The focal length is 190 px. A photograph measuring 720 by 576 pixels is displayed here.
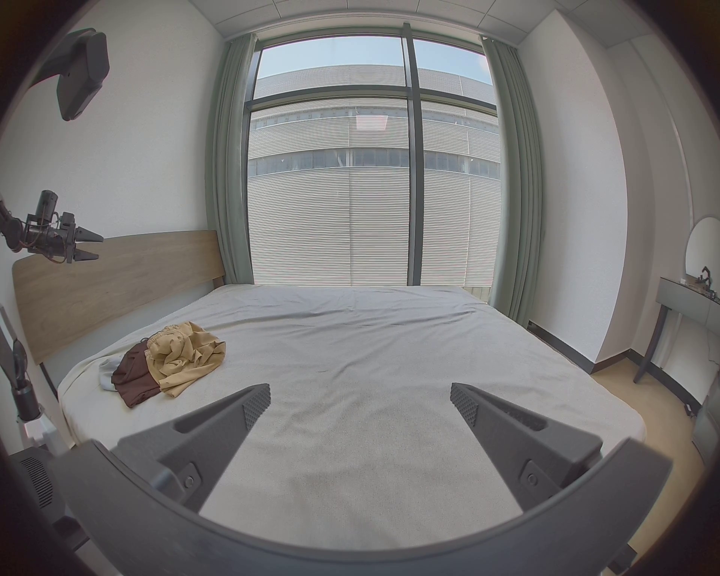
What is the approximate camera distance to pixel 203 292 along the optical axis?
4.211 ft

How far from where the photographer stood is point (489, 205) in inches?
52.59

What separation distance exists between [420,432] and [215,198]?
191.0 centimetres

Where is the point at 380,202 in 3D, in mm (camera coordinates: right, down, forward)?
(167, -681, 1472)

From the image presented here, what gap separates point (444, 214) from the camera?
138.1 cm

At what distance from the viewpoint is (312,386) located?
18.96 inches

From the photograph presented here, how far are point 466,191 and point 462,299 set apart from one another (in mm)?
869

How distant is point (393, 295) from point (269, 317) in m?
0.74

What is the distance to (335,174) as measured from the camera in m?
1.41

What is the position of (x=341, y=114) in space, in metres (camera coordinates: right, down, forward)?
(-0.151, -1.429, 1.272)

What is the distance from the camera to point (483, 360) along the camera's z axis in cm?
54.6

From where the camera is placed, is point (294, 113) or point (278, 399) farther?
point (294, 113)

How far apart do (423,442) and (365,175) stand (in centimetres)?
162.8

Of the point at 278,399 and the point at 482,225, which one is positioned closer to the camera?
the point at 278,399

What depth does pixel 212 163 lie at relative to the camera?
1.19 metres

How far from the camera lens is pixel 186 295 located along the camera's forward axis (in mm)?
1096

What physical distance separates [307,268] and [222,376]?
1196 mm

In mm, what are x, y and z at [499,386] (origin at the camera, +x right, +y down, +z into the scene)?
(376, 264, 419)

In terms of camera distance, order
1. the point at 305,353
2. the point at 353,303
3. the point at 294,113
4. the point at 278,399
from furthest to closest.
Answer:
1. the point at 294,113
2. the point at 353,303
3. the point at 305,353
4. the point at 278,399

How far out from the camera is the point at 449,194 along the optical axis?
134.0cm

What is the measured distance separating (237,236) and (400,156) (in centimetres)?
146.3

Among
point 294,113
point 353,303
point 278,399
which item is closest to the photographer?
point 278,399

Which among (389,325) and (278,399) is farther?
(389,325)
